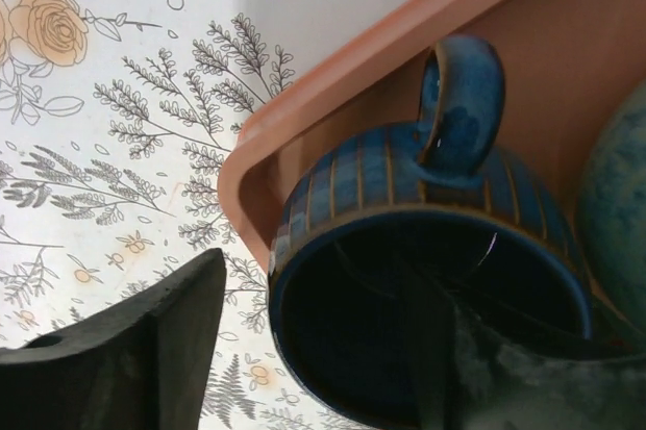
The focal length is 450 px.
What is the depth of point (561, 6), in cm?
13.0
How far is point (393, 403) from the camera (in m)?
0.13
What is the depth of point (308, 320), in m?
0.14
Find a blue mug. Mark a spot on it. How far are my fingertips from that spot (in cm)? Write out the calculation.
Where the fingertips would meet: pixel (309, 256), depth ≈ 14.9 cm
Blue mug: pixel (422, 195), depth ≈ 9.8 cm
Forward = object depth − fingertip depth = 9.8 − 14.9 = -5.1 cm
Right of the fingertips ≈ 2.5 cm
Down from the fingertips ≈ -2.0 cm
Distance = √(forward² + right² + down²) = √((-5.1)² + 2.5² + (-2.0)²) = 6.0 cm
